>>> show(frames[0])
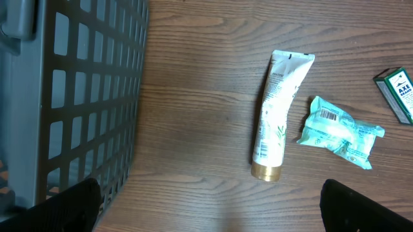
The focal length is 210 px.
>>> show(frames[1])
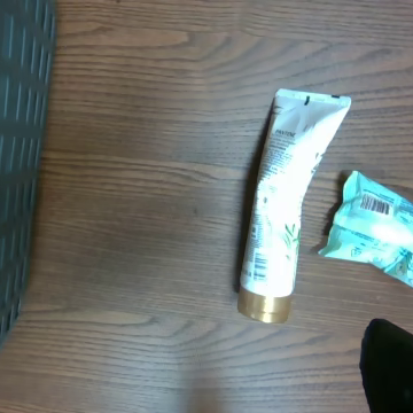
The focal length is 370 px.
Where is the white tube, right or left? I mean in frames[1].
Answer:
right
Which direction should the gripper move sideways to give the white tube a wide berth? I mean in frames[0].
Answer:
left
